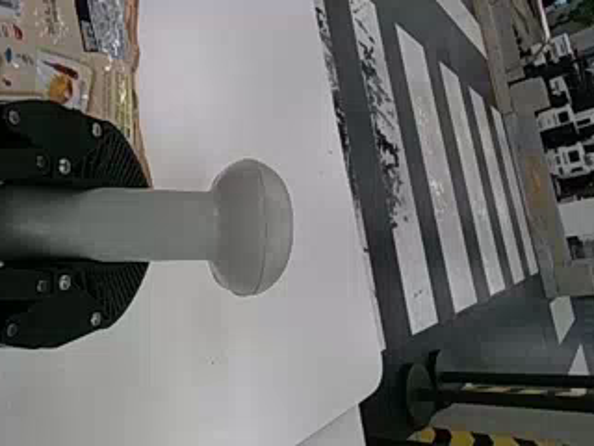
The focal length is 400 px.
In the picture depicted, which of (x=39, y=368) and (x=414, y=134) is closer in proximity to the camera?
(x=39, y=368)

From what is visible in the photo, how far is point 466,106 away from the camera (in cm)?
438.3

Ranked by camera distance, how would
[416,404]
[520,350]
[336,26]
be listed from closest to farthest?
[416,404] < [336,26] < [520,350]

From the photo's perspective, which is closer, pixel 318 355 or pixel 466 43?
pixel 318 355

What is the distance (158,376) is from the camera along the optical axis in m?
0.303

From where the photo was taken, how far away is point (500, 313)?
3779mm

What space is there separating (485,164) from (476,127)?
425 mm

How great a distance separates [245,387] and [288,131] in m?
0.296

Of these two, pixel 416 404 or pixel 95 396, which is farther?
pixel 416 404

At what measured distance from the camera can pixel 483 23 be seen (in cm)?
601.3

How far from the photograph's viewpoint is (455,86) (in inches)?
165.14

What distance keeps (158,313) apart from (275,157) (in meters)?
0.229

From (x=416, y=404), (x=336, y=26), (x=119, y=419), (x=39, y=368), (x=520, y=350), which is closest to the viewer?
(x=39, y=368)

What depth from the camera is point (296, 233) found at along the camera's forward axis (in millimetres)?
464

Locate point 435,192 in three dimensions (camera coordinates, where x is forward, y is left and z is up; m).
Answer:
(3.102, -1.033, 0.231)

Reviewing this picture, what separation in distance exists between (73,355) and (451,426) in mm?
2326

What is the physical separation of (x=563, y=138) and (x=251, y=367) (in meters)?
9.257

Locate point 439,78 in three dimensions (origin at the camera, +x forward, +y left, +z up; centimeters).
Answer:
(381.3, -130.9, 133.8)

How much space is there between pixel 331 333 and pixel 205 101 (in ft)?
0.973

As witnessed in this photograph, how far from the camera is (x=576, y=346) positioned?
672.5cm

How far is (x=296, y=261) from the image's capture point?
0.454 metres

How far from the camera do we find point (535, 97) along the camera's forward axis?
5.937 meters

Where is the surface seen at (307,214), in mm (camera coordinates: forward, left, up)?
(490, -11, 10)
